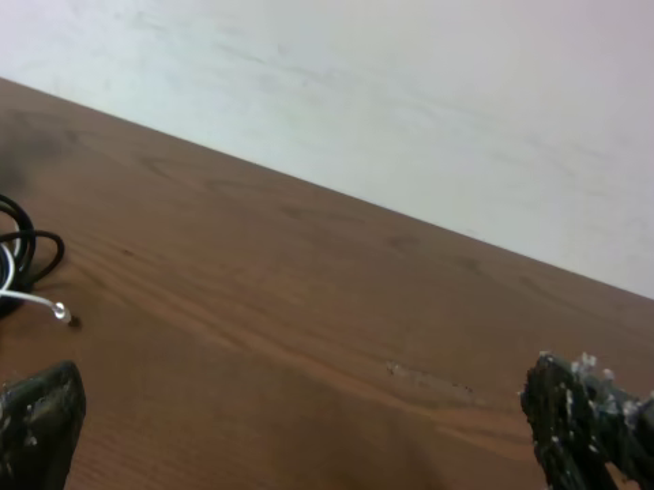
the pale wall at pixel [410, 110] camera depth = 594 mm.
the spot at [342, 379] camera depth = 345 mm.
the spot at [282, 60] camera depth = 596 mm.
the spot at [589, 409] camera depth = 76 mm.
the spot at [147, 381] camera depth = 289 mm.
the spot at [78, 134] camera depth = 582 mm.
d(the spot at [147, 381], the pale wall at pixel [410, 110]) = 468 mm.
